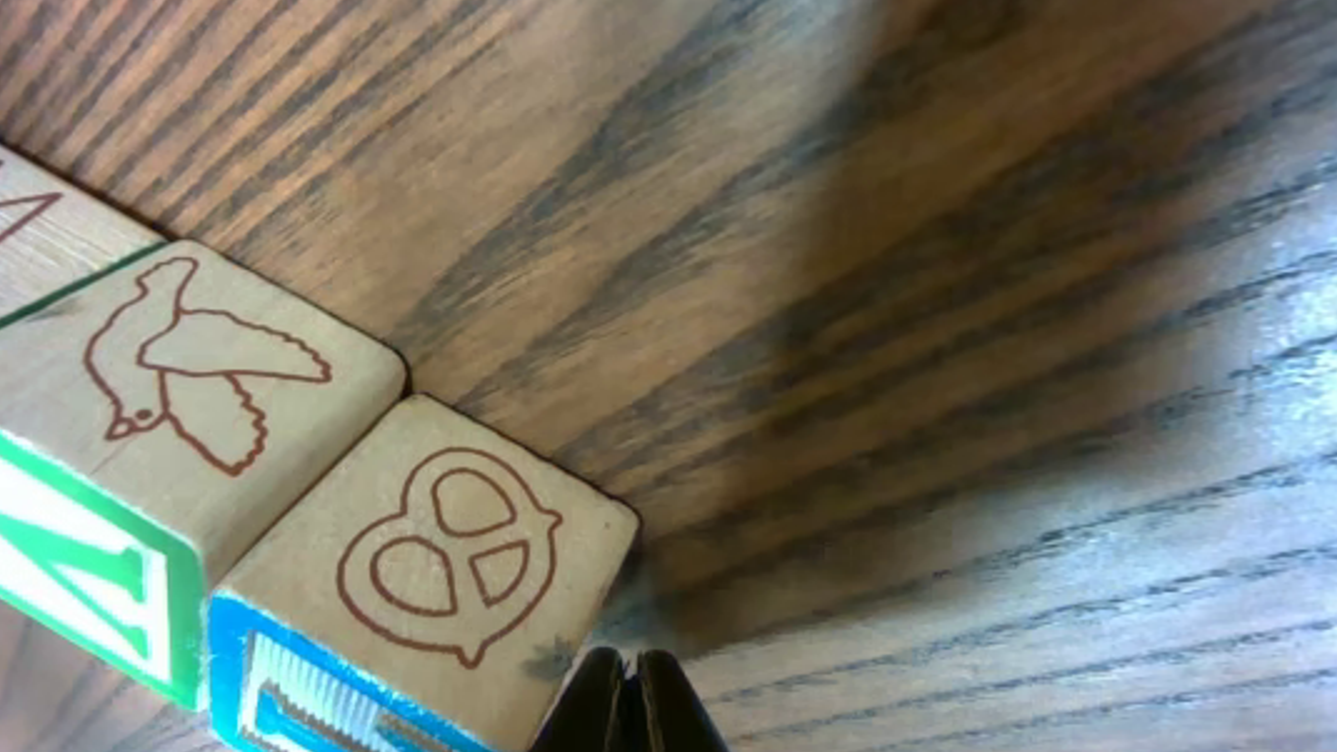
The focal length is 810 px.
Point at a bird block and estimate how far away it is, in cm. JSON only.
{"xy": [136, 423], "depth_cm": 6.9}
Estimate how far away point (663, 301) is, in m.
0.074
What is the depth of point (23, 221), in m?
0.082
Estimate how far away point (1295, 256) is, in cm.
5.5
